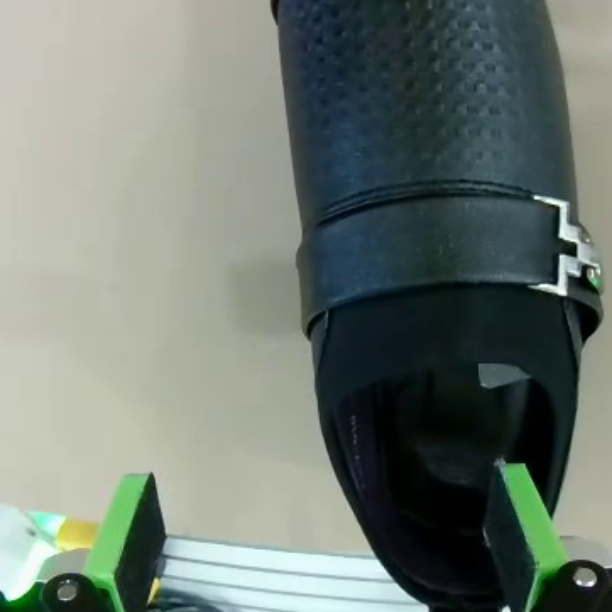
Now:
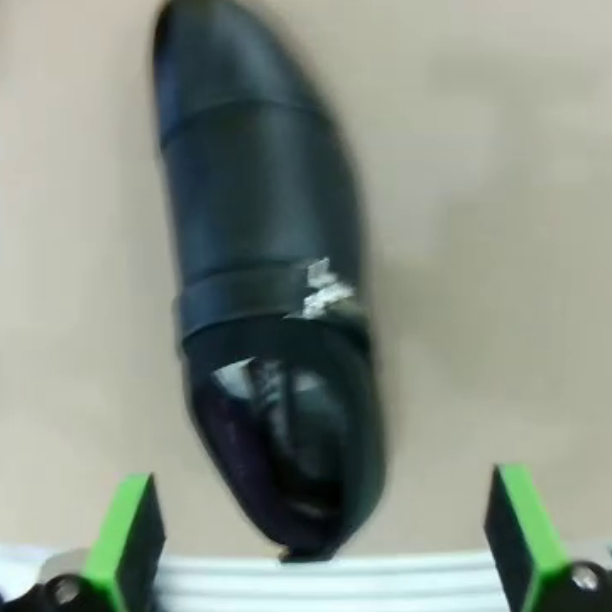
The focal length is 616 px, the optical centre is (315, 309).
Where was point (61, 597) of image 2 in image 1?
on the gripper
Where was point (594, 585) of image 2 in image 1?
on the gripper
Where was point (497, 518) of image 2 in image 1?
on the gripper
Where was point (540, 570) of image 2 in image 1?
on the gripper
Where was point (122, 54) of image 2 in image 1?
out of view
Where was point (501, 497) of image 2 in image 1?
on the gripper
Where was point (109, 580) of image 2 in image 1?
on the gripper
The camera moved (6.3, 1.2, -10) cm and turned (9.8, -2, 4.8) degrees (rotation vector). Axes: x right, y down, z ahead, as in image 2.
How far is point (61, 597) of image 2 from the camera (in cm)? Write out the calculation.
Match in image 1: it moves with the camera, so can't triangulate
Depth ≈ 9.2 cm
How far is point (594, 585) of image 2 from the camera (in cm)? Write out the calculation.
Match in image 1: it moves with the camera, so can't triangulate
Depth ≈ 9.1 cm
